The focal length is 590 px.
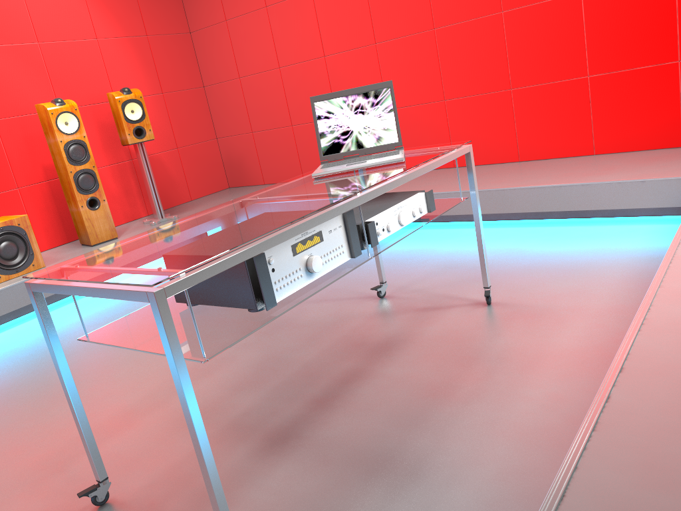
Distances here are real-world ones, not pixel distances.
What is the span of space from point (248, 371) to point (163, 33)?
4069 mm

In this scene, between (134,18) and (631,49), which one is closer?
(631,49)

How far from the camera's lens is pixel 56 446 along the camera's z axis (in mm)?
2058

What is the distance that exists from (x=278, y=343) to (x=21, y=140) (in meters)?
3.03

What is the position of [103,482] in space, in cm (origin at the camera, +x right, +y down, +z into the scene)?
(-68, 65, 168)

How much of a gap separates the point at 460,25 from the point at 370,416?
123 inches

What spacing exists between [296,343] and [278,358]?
0.14 metres

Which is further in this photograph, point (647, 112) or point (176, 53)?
point (176, 53)

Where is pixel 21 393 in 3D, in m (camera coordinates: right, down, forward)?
(-1.39, 0.60, 2.57)

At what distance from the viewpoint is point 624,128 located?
369 cm

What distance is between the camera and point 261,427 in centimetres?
191

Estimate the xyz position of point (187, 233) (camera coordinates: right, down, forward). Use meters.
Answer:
(-0.42, -0.06, 1.62)

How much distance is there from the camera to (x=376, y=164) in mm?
2104

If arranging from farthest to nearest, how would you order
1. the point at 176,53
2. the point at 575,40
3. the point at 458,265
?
the point at 176,53
the point at 575,40
the point at 458,265

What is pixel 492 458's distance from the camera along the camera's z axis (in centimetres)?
153

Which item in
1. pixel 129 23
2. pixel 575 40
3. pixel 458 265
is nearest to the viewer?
pixel 458 265

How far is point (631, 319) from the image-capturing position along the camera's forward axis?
2116 mm

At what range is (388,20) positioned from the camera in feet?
14.3

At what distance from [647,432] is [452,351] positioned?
104 cm

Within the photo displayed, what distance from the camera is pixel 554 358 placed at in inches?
77.2

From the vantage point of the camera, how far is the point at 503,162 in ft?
13.8

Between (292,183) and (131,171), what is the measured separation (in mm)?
3388

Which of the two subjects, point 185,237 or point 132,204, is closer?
point 185,237
